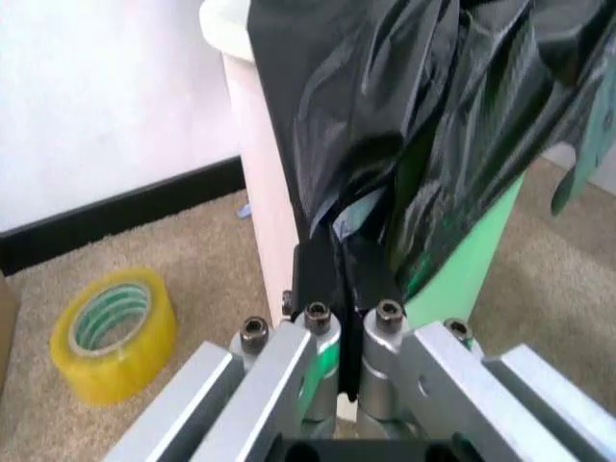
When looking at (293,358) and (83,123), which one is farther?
(83,123)

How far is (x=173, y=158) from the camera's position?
1.684 feet

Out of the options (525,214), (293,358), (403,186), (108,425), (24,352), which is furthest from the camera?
(525,214)

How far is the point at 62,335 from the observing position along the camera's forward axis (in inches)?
13.24

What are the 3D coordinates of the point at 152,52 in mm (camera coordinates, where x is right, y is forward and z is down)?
(-221, 439, -197)

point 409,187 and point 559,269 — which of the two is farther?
point 559,269

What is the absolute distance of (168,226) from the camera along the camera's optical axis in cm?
52.3

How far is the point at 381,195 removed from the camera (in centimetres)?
11.4

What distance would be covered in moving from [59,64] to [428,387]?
516mm

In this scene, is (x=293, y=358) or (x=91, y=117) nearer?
(x=293, y=358)

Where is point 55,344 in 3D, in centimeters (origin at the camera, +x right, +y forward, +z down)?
(-27.0, 33.0, 8.6)

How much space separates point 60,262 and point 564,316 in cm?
70.9

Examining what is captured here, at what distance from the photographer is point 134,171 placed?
494 millimetres

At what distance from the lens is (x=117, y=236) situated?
1.678 feet

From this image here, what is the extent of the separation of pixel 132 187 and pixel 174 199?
6.6cm

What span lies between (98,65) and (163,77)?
81 mm

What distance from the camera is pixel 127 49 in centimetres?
42.5

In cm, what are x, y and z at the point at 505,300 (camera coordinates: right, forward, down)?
(25.7, 40.2, 6.2)

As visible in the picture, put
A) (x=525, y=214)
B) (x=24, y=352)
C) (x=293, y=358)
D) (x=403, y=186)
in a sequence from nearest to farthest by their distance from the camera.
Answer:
(x=293, y=358) < (x=403, y=186) < (x=24, y=352) < (x=525, y=214)

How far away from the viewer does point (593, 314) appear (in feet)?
1.26

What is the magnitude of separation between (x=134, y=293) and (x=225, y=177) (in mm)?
230

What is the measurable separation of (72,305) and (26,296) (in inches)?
5.46

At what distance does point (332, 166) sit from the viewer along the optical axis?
0.369ft
